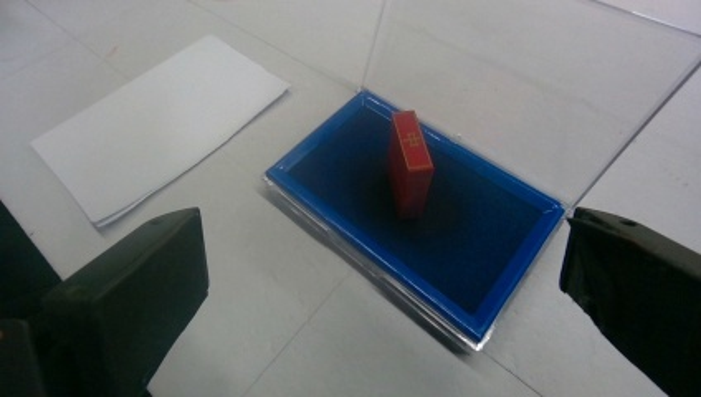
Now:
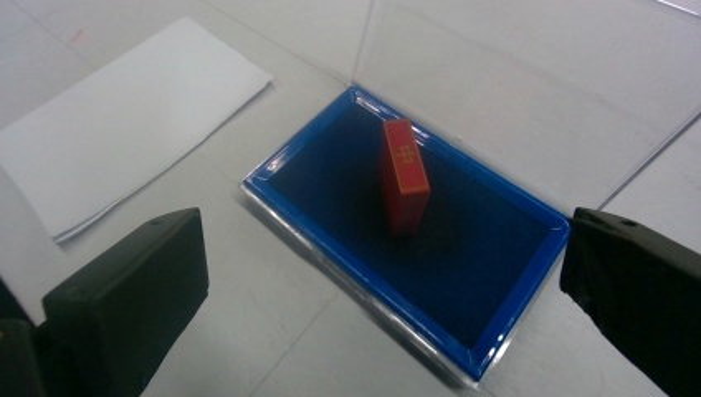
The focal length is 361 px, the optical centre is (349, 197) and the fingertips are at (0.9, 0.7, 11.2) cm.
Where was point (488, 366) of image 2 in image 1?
[488, 330]
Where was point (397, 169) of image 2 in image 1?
[405, 151]
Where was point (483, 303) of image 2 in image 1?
[483, 276]
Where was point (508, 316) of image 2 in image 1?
[505, 287]
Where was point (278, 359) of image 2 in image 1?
[298, 329]
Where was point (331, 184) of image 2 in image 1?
[344, 174]
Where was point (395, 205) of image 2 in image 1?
[403, 187]
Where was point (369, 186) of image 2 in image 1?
[379, 176]
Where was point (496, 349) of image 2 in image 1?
[495, 315]
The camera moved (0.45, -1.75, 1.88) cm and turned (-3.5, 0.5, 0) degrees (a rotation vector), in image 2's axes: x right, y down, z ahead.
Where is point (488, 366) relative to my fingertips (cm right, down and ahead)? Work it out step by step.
Same point in image 1: (488, 330)
Lens distortion: small
With the camera's turn undone = (488, 330) rotated by (3.5, -0.5, 0) degrees = (482, 305)
Disparity in y = 305 - 366 = -61 px
Pixels from centre = 305 - 197 = 108 px
Depth = (focal length × move down - pixels from centre × move ahead) / disparity = (361 × (-1.75) - 108 × 1.88) / (-61) = (-631.75 - 203.04) / (-61) = -834.79 / (-61) = 13.7 cm
Right of the camera = (x - centre x) × depth / focal length = (488 - 349) × 13.7 / 361 = 5.3 cm
Down from the camera = (y - centre y) × depth / focal length = (366 - 197) × 13.7 / 361 = 6.4 cm
Offset = (right, down, depth) - fingertips = (5.3, 6.4, 13.7) - (0.9, 0.7, 11.2) = (4.4, 5.7, 2.5) cm
If I closed now, would that point be between the fingertips? no
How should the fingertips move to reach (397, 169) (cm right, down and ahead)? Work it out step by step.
Same point in image 1: (405, 151)
Lens distortion: small
With the camera's turn undone = (405, 151) rotated by (3.5, -0.5, 0) degrees = (402, 128)
Disparity in y = 128 - 169 = -41 px
Pixels from centre = 128 - 197 = -69 px
Depth = (focal length × move down - pixels from centre × move ahead) / disparity = (361 × (-1.75) - (-69) × 1.88) / (-41) = (-631.75 - (-129.72)) / (-41) = -502.03 / (-41) = 12.2 cm
Right of the camera = (x - centre x) × depth / focal length = (397 - 349) × 12.2 / 361 = 1.6 cm
Down from the camera = (y - centre y) × depth / focal length = (169 - 197) × 12.2 / 361 = -0.9 cm
Offset = (right, down, depth) - fingertips = (1.6, -0.9, 12.2) - (0.9, 0.7, 11.2) = (0.7, -1.6, 1.0) cm
If I closed now, would that point be between the fingertips? maybe
